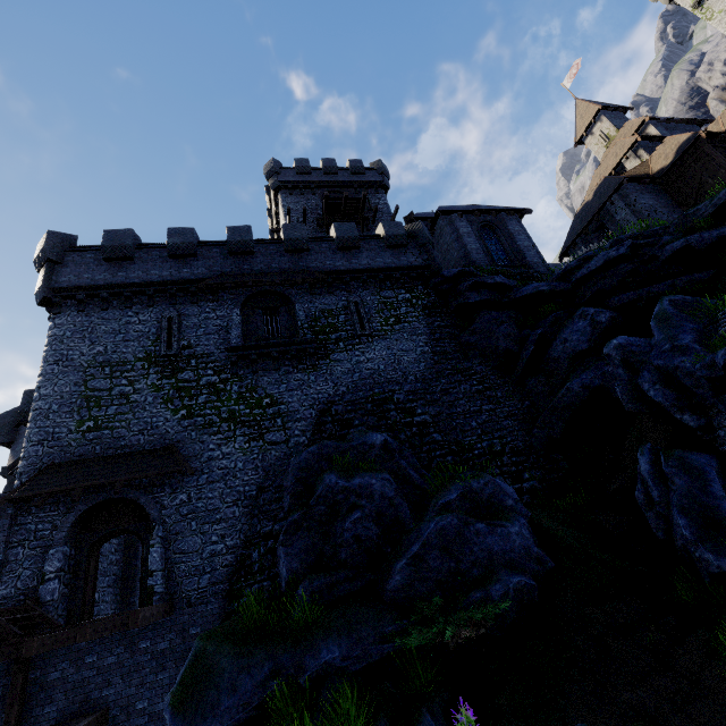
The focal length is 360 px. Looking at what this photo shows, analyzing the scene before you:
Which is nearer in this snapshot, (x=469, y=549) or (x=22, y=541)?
(x=469, y=549)

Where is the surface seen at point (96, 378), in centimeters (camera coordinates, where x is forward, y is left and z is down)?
(1575, 1154, 66)

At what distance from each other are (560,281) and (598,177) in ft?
71.5

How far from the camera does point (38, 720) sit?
10445 millimetres

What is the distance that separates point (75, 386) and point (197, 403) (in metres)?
5.10

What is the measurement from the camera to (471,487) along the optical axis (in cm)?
1159

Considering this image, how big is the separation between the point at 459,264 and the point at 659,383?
14263 millimetres

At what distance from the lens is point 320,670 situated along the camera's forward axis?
7.64 metres

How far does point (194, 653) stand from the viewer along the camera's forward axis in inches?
349

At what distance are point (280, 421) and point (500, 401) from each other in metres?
10.3

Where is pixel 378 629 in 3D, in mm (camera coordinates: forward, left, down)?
(8398, -354, 6154)

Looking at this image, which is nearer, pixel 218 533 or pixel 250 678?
pixel 250 678

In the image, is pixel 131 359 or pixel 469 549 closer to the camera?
pixel 469 549

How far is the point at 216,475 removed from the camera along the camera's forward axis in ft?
47.6

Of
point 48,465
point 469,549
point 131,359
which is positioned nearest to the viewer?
point 469,549

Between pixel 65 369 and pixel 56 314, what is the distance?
3.18 meters

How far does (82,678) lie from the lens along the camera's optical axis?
11.0 m

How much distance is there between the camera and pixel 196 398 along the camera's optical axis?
628 inches

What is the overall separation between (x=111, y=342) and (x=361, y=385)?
11.7 m

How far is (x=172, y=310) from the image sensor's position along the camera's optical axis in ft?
58.6

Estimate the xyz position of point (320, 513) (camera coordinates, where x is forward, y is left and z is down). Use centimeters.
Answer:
(1116, 131, 462)

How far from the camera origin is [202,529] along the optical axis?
1353 centimetres

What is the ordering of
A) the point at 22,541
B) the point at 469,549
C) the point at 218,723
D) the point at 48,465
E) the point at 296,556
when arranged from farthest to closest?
the point at 48,465
the point at 22,541
the point at 296,556
the point at 469,549
the point at 218,723
